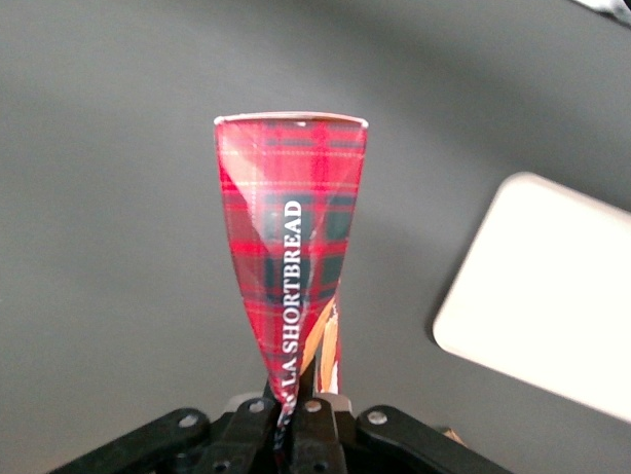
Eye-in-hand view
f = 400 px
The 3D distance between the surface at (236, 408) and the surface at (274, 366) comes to twenty millimetres.
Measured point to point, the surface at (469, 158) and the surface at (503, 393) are three hundred forty-nine millimetres apart.
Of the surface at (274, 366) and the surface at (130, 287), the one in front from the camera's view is the surface at (274, 366).
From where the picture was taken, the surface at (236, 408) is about one hundred twenty-two millimetres away.
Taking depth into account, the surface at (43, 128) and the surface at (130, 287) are two hundred forty-four millimetres apart.
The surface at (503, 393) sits five hundred eighty-two millimetres from the camera.
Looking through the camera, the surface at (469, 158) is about five hundred sixteen millimetres away.
